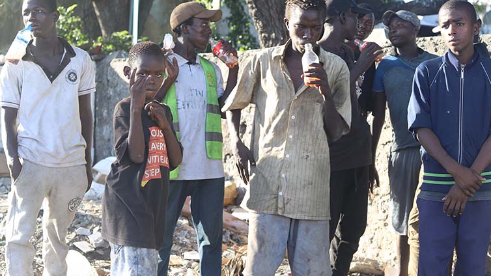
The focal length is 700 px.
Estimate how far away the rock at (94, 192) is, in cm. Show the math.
Edges: (94, 181), (89, 200)
Actual size ≈ 20.4 cm
Size in pixels = √((94 − 89)² + (200 − 181)²) = 20 px
Distance from the camera = focal length × actual size ÷ size in pixels = 700 × 20.4 ÷ 20 = 714.0 cm
